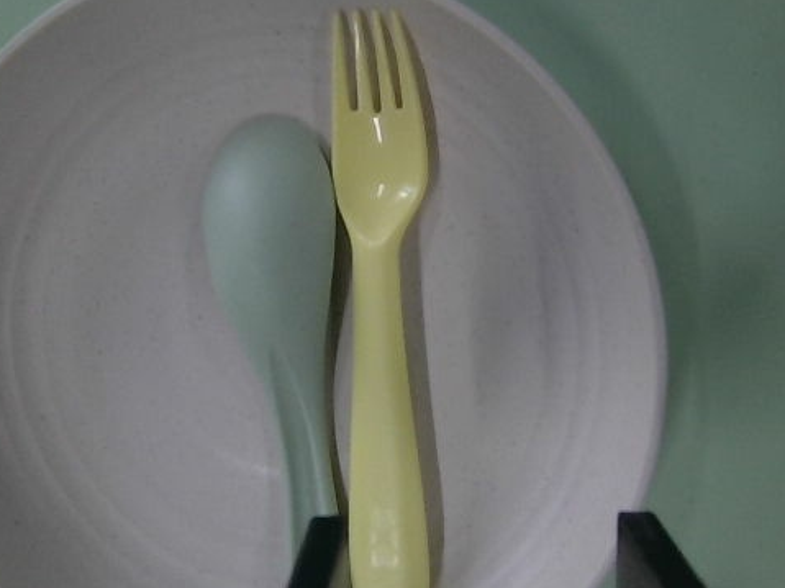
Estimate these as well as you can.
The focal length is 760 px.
Pick whichever of the plate seen at column 95, row 429 and the fork seen at column 379, row 140 is closer to the fingertips.
Answer:
the fork
